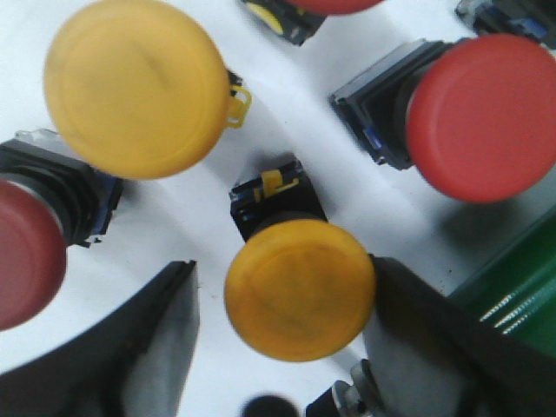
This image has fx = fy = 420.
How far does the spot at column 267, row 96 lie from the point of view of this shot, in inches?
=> 6.5 inches or so.
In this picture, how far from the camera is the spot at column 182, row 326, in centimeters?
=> 10.6 centimeters, roughly.
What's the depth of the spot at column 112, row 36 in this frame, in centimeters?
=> I'd estimate 8.6 centimeters.
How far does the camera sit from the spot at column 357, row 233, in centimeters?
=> That's 18.4 centimeters.
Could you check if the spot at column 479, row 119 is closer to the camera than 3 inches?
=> No.
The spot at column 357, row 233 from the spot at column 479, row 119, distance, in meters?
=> That's roughly 0.094 meters.
